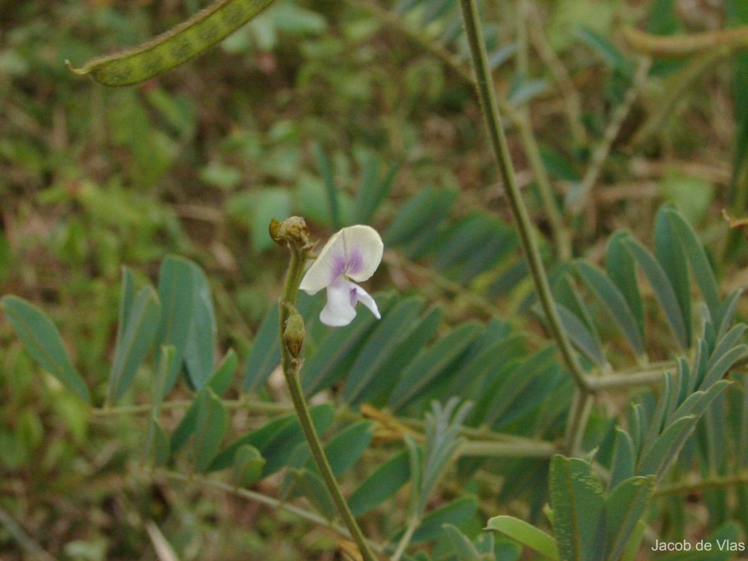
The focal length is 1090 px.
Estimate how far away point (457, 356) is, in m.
0.302
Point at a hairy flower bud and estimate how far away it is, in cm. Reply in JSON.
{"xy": [294, 332], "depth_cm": 18.8}
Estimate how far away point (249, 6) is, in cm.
18.8
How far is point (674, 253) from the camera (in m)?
0.273
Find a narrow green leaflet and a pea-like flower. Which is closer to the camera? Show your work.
Narrow green leaflet: pixel (674, 263), depth ≈ 27.5 cm
Pea-like flower: pixel (344, 270), depth ≈ 20.7 cm
Comparison: 20.7 < 27.5
Closer to the camera: pea-like flower
